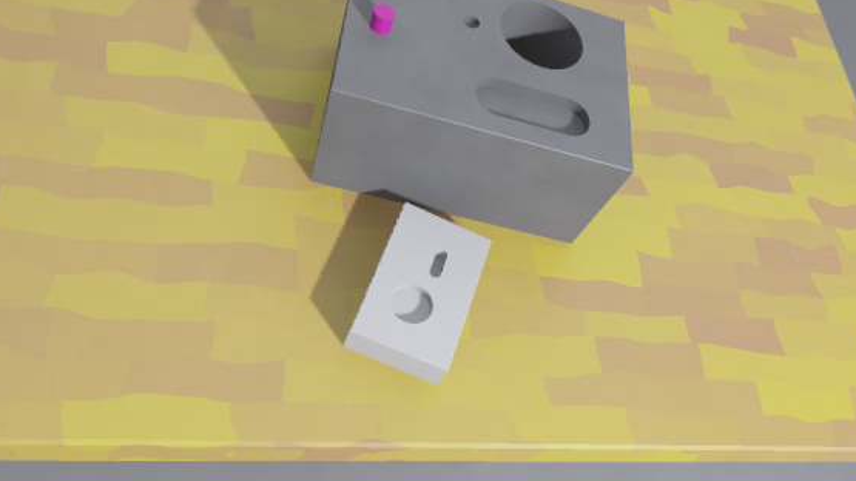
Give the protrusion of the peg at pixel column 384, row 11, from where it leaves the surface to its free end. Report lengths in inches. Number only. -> 0.4
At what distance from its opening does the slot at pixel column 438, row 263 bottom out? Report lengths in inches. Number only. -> 0.3
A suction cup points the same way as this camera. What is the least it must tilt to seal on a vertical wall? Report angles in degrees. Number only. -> 55
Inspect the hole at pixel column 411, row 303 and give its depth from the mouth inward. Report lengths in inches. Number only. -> 0.2
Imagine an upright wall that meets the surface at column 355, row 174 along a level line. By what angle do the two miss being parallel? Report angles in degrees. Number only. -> 0
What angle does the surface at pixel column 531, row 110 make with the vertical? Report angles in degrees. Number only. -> 90
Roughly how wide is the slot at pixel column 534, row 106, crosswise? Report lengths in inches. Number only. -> 1.0
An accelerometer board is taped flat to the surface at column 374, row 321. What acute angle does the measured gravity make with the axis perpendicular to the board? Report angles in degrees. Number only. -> 0
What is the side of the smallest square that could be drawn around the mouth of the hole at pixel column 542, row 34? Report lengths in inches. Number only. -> 1.9
